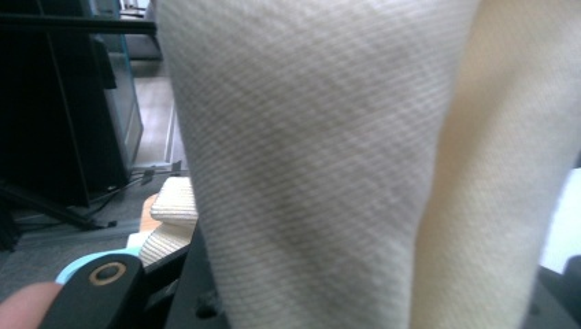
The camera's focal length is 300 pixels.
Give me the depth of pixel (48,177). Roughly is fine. Roughly 109 centimeters
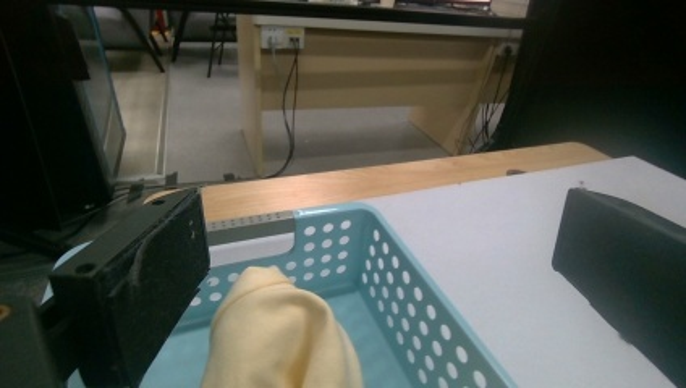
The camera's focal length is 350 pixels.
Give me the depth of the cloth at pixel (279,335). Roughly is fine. Roughly 16 centimeters
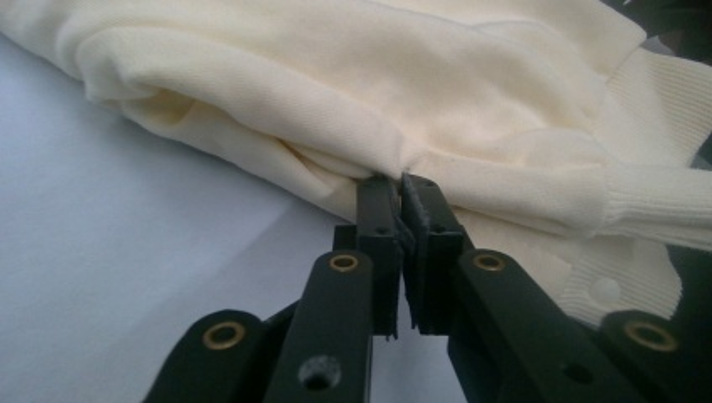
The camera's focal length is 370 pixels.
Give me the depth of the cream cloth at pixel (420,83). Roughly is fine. Roughly 13 centimeters
